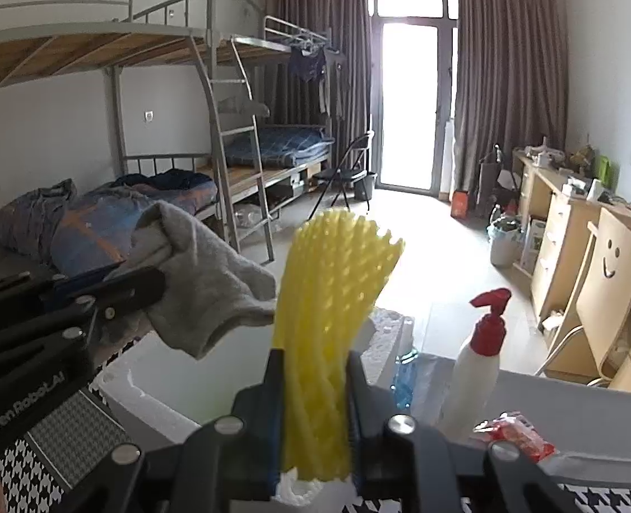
(1) Check whether the camera can see a sleeve. Answer yes or no.
Solution: yes
(2) closer one? the sock / point x=497, y=13
Write 'absent' for anything that's not in the picture.
Solution: the sock
(3) I'm wondering how far point x=326, y=355 is from point x=166, y=15. Roughly is fine.
Solution: 2.4 meters
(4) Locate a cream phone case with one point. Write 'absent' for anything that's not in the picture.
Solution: absent
